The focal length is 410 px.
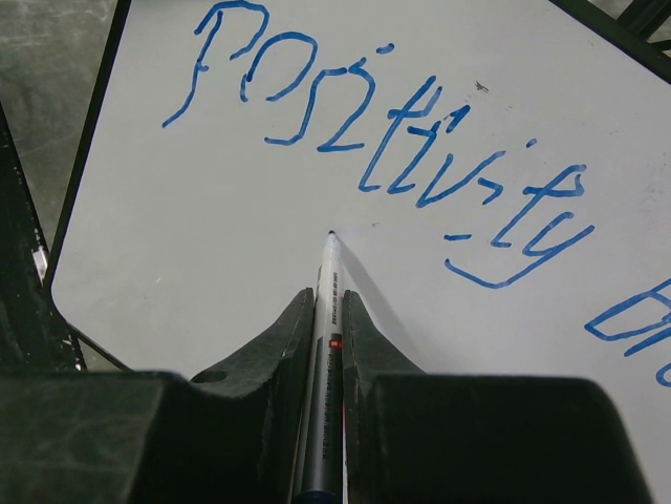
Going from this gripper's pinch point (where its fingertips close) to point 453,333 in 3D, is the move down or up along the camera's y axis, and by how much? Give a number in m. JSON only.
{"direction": "down", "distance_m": 0.021}

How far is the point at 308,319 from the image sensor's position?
0.404 ft

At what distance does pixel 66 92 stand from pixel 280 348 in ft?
1.334

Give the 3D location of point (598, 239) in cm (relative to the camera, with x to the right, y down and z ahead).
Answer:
(10.1, -0.4, 16.4)

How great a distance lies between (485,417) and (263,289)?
0.190m

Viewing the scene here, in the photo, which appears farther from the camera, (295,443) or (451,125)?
(451,125)

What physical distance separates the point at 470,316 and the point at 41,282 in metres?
0.341

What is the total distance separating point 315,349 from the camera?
0.392ft

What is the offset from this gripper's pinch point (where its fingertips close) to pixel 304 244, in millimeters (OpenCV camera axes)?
(-13, -21, 50)

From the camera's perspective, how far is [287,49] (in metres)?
0.169

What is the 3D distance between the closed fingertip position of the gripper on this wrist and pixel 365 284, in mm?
51

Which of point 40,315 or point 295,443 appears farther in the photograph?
point 40,315

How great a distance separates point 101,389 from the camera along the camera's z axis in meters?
0.035

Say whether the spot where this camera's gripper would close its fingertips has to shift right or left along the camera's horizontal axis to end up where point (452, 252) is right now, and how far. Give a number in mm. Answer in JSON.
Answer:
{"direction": "right", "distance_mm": 53}

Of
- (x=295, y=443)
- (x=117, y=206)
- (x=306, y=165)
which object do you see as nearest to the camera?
(x=295, y=443)

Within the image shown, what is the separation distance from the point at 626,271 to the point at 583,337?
0.034m

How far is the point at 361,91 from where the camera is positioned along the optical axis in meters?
0.168

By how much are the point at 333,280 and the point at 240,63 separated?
10.3 centimetres

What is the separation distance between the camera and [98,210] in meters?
0.227

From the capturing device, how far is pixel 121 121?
203 mm

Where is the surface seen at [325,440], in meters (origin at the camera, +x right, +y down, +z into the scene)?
(-0.004, 0.041, 0.088)

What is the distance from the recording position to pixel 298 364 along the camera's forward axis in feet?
0.318

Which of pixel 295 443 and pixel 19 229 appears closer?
pixel 295 443

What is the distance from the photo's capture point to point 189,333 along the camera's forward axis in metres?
0.240

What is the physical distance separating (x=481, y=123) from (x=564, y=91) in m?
0.030

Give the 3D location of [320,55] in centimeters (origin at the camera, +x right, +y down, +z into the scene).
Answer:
(-0.9, -7.9, 16.7)

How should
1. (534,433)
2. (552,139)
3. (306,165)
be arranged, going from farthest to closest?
(306,165) > (552,139) > (534,433)
